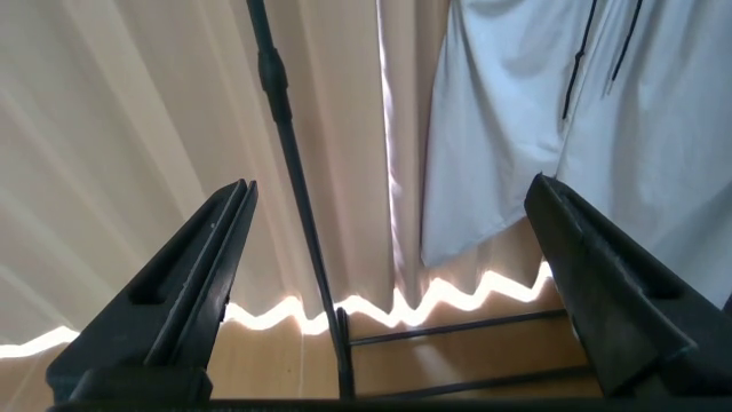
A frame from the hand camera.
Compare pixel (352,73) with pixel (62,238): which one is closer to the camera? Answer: pixel (352,73)
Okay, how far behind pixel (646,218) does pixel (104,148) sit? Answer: 9 inches
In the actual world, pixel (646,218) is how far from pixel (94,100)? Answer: 38 inches
